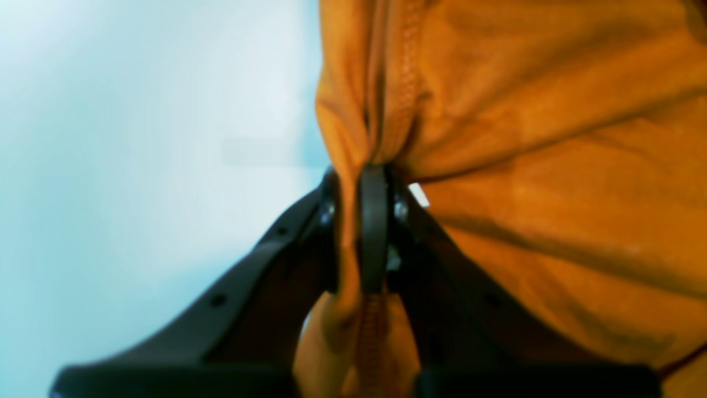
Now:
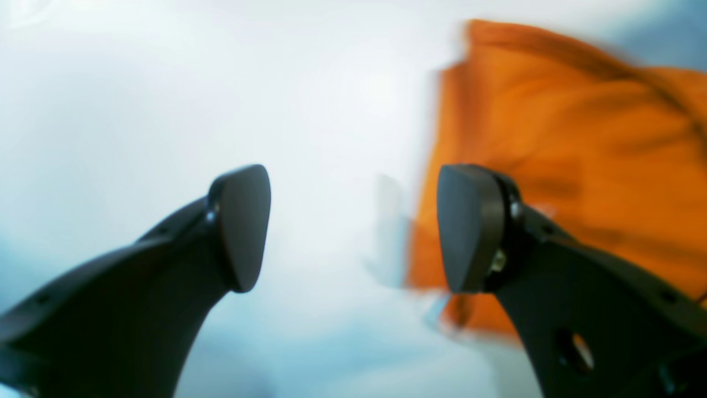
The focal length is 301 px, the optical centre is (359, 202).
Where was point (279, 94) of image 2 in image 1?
out of view
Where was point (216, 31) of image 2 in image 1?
out of view
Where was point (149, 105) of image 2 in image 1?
out of view
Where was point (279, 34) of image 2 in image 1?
out of view
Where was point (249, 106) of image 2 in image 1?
out of view
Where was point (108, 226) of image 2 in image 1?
out of view
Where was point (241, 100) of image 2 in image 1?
out of view
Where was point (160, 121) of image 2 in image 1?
out of view
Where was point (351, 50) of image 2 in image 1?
out of view
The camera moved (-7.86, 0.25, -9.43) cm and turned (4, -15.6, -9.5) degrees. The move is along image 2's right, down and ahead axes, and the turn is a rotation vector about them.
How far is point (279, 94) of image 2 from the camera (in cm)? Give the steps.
Match in image 1: out of view, so can't triangulate
Depth by eye ≈ 23.2 cm
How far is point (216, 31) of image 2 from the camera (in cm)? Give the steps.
Match in image 1: out of view, so can't triangulate
Depth by eye ≈ 23.4 cm
